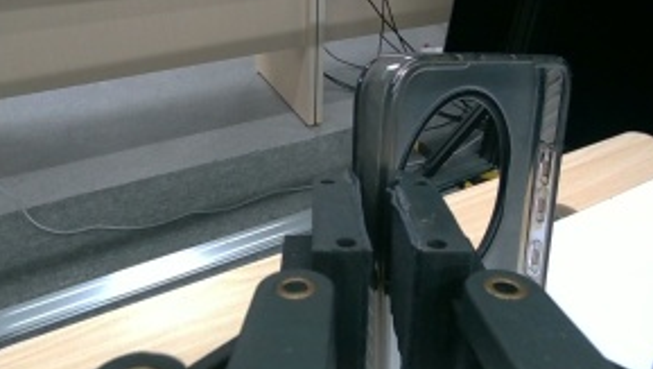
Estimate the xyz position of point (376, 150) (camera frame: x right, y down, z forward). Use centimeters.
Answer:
(1.1, -0.8, 11.0)

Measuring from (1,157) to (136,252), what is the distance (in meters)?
0.76

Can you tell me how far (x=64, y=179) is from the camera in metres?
1.62

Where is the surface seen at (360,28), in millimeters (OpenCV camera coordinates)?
(119, -549, 1717)

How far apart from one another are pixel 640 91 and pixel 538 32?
31.5 cm

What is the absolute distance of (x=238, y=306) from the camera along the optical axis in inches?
16.76

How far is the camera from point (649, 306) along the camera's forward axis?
0.41 metres

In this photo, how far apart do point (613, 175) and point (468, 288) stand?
607 millimetres

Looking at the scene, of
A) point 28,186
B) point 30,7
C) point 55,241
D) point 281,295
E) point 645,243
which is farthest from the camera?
point 28,186

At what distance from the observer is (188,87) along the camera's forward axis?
2.14 metres

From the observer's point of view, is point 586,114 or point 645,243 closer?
point 645,243

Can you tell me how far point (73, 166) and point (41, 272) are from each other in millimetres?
486

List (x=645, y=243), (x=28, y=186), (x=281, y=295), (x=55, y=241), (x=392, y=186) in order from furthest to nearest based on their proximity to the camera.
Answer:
1. (x=28, y=186)
2. (x=55, y=241)
3. (x=645, y=243)
4. (x=392, y=186)
5. (x=281, y=295)

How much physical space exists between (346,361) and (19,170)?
1.89 meters

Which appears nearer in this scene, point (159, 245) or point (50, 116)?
point (159, 245)

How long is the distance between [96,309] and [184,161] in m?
0.62

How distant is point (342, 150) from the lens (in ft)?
5.79

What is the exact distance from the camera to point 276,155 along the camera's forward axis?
5.693ft

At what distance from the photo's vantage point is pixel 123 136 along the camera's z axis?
182.5 cm

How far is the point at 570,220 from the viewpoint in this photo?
48.7 cm

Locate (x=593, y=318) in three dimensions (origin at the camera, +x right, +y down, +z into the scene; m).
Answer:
(0.216, 0.108, 0.395)

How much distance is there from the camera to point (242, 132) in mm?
1846

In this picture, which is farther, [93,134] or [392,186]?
[93,134]
